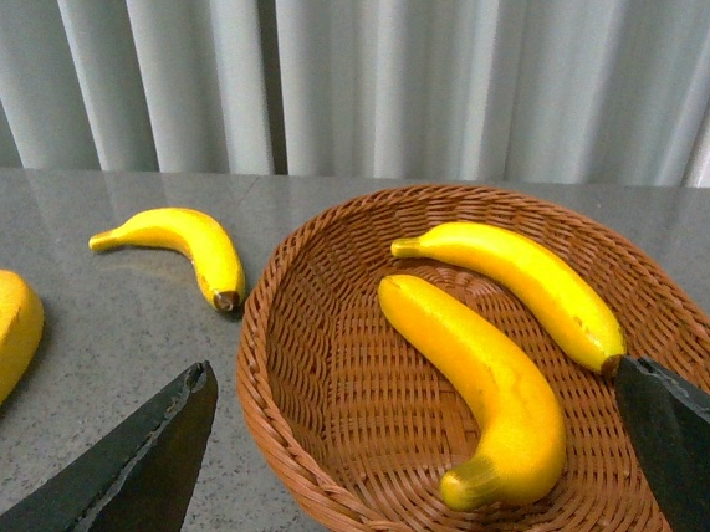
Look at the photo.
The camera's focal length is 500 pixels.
What depth would a depth sensor at the camera report for the spot at pixel (55,507) in meters? Answer in JSON.

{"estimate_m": 0.065}

I need the actual distance from the spot at pixel (235,472) to the spot at pixel (55,507), not the on-screen one. Use meters. Answer in JSON.

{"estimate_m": 0.213}

Looking at this photo, is the spot at pixel (192,187) or the spot at pixel (235,472) farther from where the picture was taken? Answer in JSON.

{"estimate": "spot at pixel (192,187)"}

Tell me the distance between the camera and the spot at pixel (20,509). Use meters. Answer in JSON.

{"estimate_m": 0.065}

Identify the one closer to the camera: the spot at pixel (26,347) or the spot at pixel (417,431). Answer in JSON.

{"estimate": "spot at pixel (417,431)"}

